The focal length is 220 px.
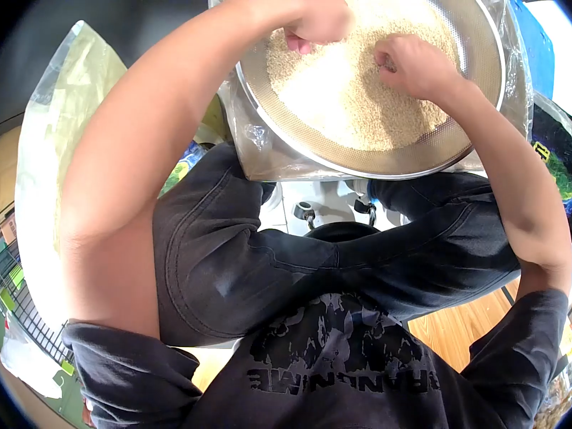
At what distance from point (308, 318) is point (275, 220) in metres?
0.573

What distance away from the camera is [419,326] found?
717 mm

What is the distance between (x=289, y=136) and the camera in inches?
10.78

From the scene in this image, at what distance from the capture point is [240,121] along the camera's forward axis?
295 millimetres

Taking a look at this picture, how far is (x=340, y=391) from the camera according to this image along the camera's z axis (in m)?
0.147

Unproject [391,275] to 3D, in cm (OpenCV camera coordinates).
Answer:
(16.5, 9.6, 30.7)

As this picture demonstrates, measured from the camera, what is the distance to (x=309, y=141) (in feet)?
0.949

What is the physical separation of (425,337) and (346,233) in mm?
624

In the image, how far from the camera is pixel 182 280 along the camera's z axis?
0.150 metres

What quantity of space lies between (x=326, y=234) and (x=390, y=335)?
0.378 meters

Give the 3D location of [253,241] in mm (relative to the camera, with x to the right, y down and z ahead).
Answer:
(-37, 30, 247)

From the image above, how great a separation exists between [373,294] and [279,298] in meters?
0.161

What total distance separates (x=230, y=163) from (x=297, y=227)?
0.451 m

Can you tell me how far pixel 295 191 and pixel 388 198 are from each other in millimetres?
445

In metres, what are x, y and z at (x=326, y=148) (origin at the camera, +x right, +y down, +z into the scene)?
(0.057, -0.095, 0.300)

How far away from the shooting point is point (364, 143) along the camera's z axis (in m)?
0.312

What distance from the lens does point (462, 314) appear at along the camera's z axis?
642 mm

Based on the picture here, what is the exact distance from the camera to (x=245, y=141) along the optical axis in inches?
12.49
